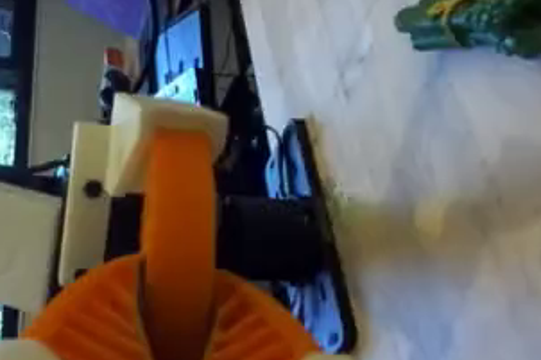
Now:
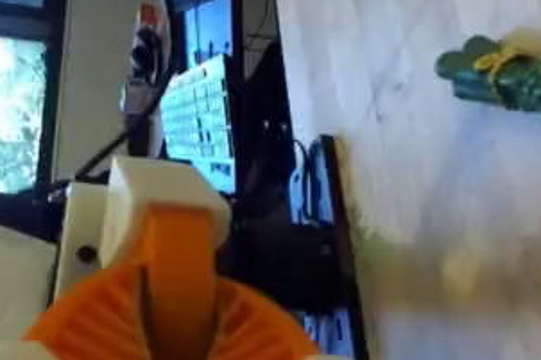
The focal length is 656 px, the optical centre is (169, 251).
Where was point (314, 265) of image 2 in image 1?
[294, 236]
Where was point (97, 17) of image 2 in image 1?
[65, 63]
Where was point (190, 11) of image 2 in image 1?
[160, 38]
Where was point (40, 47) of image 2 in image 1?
[8, 97]
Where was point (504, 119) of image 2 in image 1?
[458, 59]
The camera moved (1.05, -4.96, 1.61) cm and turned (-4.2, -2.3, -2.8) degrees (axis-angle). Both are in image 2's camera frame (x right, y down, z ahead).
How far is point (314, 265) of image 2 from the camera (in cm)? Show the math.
Match in image 1: (294, 236)
Lens distortion: small
With the camera's turn undone = (294, 236) rotated by (4.2, 2.3, 2.8) degrees = (324, 194)
Shift in y = 194 - 265 = -71 px
Pixels from centre = 194 - 251 = -57 px
Depth = (focal length * move down - pixels from centre * move ahead) / shift = (656 * (-4.96) - (-57) * 1.61) / (-71) = (-3253.76 - (-91.77)) / (-71) = -3161.99 / (-71) = 44.5 cm
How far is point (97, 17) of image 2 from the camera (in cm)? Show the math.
Match in image 1: (65, 63)
Lens distortion: small
With the camera's turn undone = (65, 63) rotated by (4.2, 2.3, 2.8) degrees = (100, 7)
Shift in y = 7 - 17 = -10 px
Pixels from centre = 7 - 251 = -244 px
Depth = (focal length * move down - pixels from centre * move ahead) / shift = (656 * (-4.96) - (-244) * 1.61) / (-10) = (-3253.76 - (-392.84)) / (-10) = -2860.92 / (-10) = 286.1 cm
